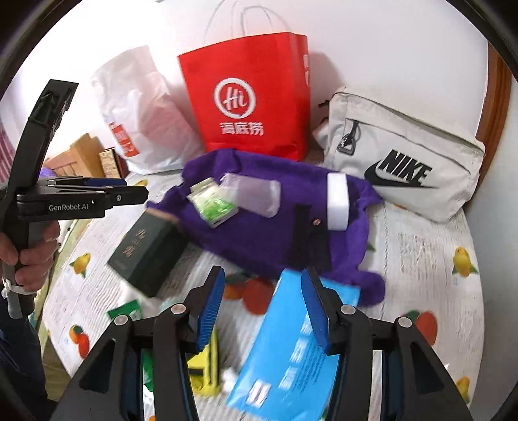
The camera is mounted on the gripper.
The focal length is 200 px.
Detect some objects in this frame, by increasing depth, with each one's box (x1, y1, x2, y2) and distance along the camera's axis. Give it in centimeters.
1. yellow package: [187, 328, 220, 396], 17.0 cm
2. green and white packet: [107, 300, 143, 321], 21.2 cm
3. dark green box: [108, 212, 188, 297], 23.6 cm
4. white Nike bag: [315, 88, 485, 222], 23.7 cm
5. white plastic bag: [92, 46, 203, 174], 28.8 cm
6. purple cloth: [147, 149, 385, 305], 29.5 cm
7. red paper bag: [179, 32, 310, 160], 30.0 cm
8. green packet: [187, 178, 238, 228], 32.9 cm

